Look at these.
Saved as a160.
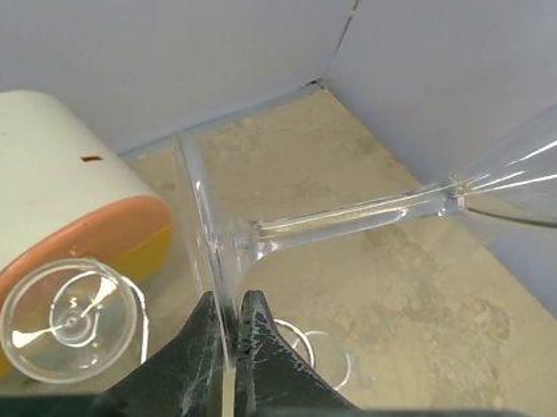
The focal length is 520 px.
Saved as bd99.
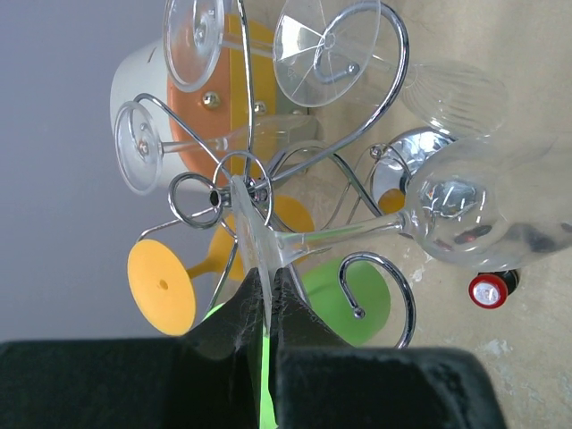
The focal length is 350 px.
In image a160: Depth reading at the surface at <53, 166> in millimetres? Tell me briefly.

The depth at the surface at <53, 166> is 431 mm.

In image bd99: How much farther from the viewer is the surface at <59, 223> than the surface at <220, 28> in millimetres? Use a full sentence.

Measured from the camera, the surface at <59, 223> sits behind the surface at <220, 28> by 362 mm.

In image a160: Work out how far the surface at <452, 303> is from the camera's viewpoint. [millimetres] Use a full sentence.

The estimated depth of the surface at <452, 303> from the camera is 786 mm.

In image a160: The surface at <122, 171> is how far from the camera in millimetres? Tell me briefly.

The surface at <122, 171> sits 474 mm from the camera.

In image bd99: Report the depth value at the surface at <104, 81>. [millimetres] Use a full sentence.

From the lens, the surface at <104, 81> is about 556 mm away.

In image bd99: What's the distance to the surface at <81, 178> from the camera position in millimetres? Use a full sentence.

The range from the camera to the surface at <81, 178> is 559 mm.

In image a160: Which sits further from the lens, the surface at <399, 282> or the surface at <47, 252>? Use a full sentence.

Ranking the surface at <47, 252> and the surface at <399, 282> by depth, the farther comes out as the surface at <399, 282>.

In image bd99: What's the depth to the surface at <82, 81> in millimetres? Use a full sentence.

The surface at <82, 81> lies at roughly 534 mm from the camera.

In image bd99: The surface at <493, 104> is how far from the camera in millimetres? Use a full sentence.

Along the camera's viewing axis, the surface at <493, 104> is 398 mm out.

